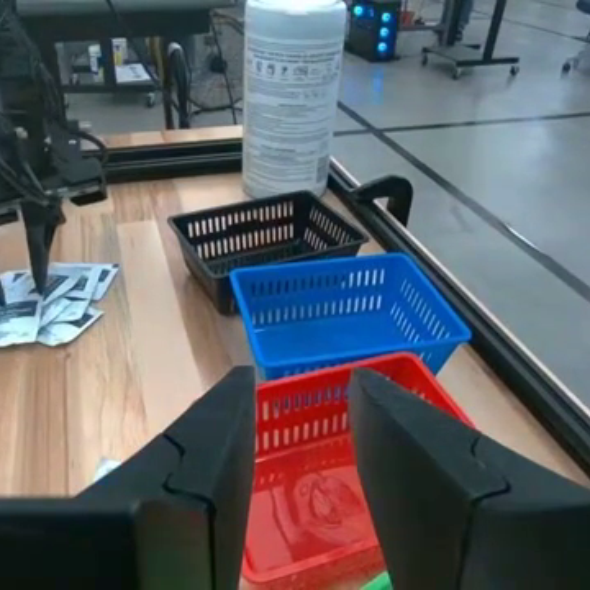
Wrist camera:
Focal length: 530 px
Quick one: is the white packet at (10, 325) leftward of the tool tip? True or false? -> True.
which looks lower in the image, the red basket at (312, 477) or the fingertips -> The red basket at (312, 477).
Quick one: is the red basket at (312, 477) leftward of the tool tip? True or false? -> False.
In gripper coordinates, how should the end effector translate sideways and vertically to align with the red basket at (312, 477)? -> Right 2.6 centimetres, down 16.9 centimetres.
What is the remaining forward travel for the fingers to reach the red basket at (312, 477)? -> Approximately 17.7 centimetres.
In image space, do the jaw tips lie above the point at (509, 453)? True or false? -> True.
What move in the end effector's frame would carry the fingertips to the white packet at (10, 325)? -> Left 21.4 centimetres, down 12.4 centimetres, forward 31.0 centimetres.
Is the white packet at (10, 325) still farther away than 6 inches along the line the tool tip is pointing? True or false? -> True.
